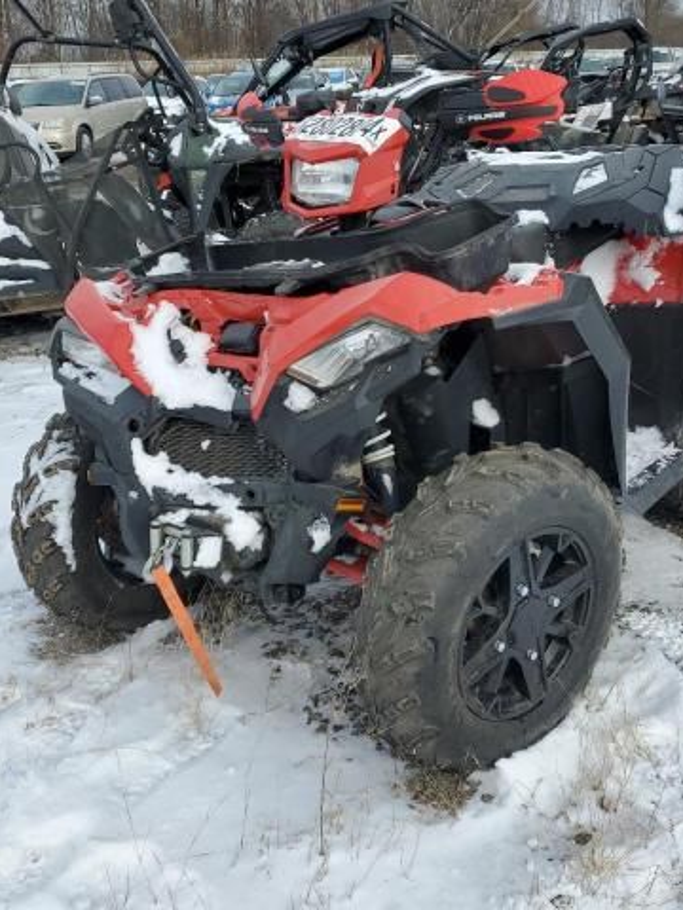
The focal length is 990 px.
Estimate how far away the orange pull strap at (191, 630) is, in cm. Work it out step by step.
Endpoints: (156, 566), (221, 694)
True size ≈ 35.7 cm
Size in pixels = sqrt((221 - 156)^2 + (694 - 566)^2) = 144 px
Distance = focal length * true size / size in pixels = 990 * 35.7 / 144 = 245.4 cm
